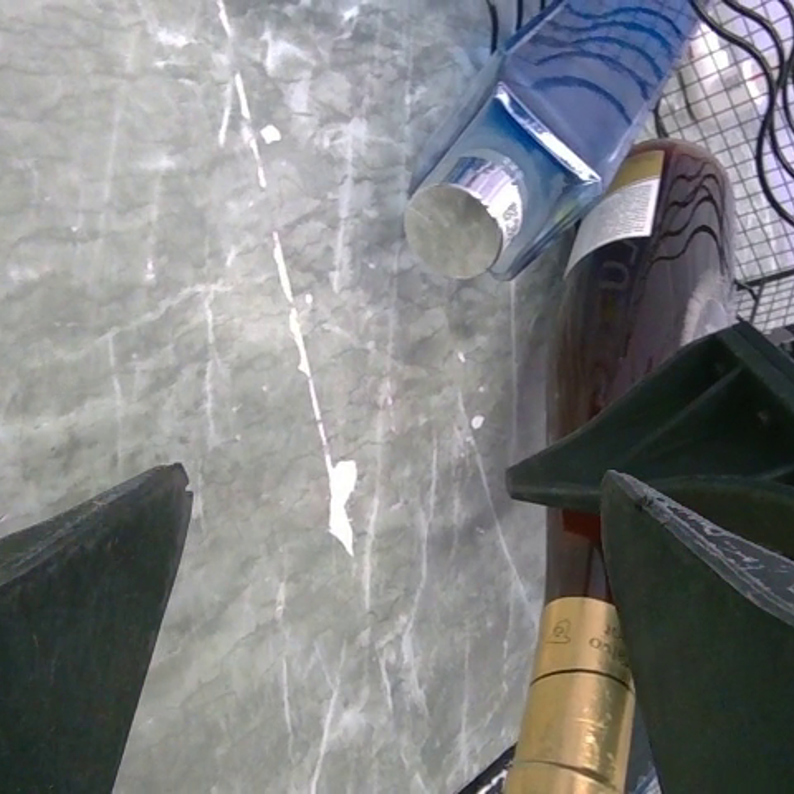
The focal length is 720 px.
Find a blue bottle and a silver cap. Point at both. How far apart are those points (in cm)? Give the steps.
Blue bottle: at (523, 157), depth ≈ 23.6 cm
Silver cap: at (465, 207), depth ≈ 22.2 cm
Gap in the image plane ≈ 2.8 cm
Depth gap = 23.6 - 22.2 = 1.4 cm
Distance = √(gap in the image plane² + depth gap²) = √(2.8² + 1.4²) = 3.1 cm
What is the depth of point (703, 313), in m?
0.281
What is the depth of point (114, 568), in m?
0.115
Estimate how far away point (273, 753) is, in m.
0.219
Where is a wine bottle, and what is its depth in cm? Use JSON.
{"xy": [649, 282], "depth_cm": 28.3}
